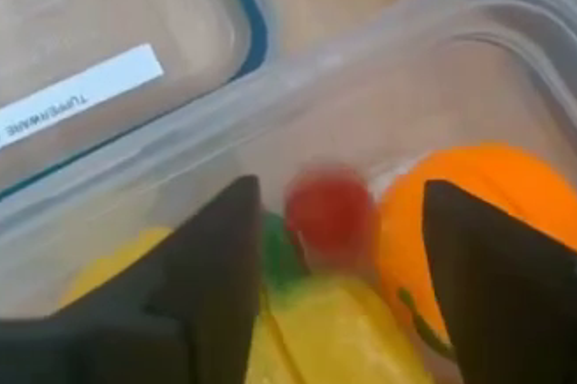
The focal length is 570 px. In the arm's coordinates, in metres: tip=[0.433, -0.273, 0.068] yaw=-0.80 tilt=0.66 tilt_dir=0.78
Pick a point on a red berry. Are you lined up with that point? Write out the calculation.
Red berry: at (328, 206)
Spot straight below the gripper: (322, 241)
Error right in the picture ≈ 0.002 m
Error up in the picture ≈ 0.009 m
Picture right, in the arm's axes = (cos(yaw), sin(yaw)) = (cos(-0.80), sin(-0.80)) = (0.697, -0.717)
Picture up, in the arm's axes = (-sin(yaw), cos(yaw)) = (0.717, 0.697)
Move = error right × picture right + error up × picture up = 0.002 × (0.697, -0.717) + 0.009 × (0.717, 0.697) = (0.008, 0.005) m
Goal = tip + move = (0.433, -0.273) + (0.008, 0.005) = (0.441, -0.268) m
Length of the move = √(0.008² + 0.005²) = 0.009 m
Lined up (within 0.02 m)? 0.009 < 0.02, so yes
